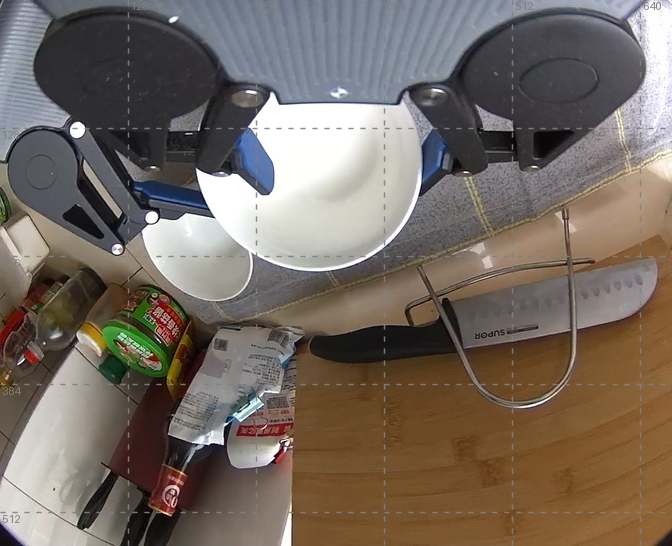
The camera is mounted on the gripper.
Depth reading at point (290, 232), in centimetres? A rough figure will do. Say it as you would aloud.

seventeen centimetres

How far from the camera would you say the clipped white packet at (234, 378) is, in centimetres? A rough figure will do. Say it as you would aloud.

thirty centimetres

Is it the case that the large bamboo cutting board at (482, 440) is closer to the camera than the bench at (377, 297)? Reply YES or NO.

YES

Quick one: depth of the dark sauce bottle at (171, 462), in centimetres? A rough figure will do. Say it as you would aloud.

twenty-six centimetres

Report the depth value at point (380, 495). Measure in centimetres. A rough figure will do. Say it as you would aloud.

eighteen centimetres

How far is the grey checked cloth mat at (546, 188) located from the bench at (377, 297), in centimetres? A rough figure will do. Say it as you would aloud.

eighteen centimetres

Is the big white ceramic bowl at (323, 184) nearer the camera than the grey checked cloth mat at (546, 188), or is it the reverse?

the big white ceramic bowl

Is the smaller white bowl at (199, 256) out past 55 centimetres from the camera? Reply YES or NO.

NO

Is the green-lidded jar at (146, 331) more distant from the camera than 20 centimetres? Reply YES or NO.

YES

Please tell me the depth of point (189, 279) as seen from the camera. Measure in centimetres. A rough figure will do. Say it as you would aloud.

twenty-seven centimetres

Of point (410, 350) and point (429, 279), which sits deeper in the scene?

point (429, 279)

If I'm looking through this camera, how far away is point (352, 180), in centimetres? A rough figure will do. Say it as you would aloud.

fifteen centimetres

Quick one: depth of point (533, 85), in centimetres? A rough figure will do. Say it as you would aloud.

five centimetres

